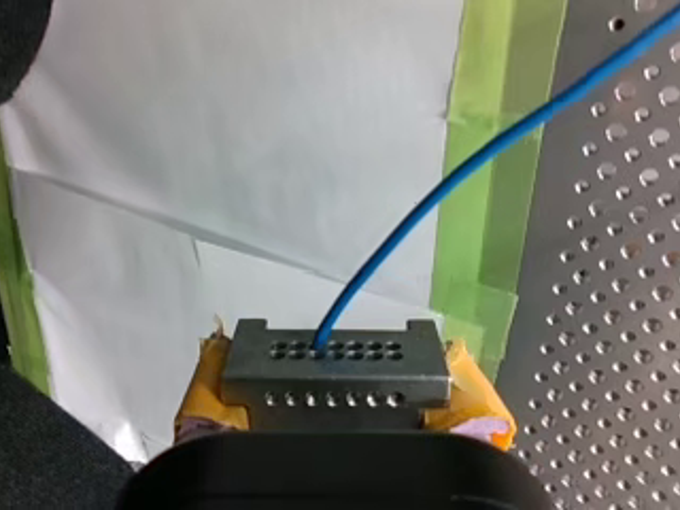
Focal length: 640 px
Prompt: Looking at this photo, is pixel [175, 249] or pixel [528, 347] farther from where the picture was taken?
Response: Pixel [175, 249].

Prompt: distance from camera to pixel [24, 234]?
Response: 55.5 centimetres.

Prompt: Measure the straight-line distance from pixel [528, 347] to pixel [190, 287].
Response: 25.5 centimetres.

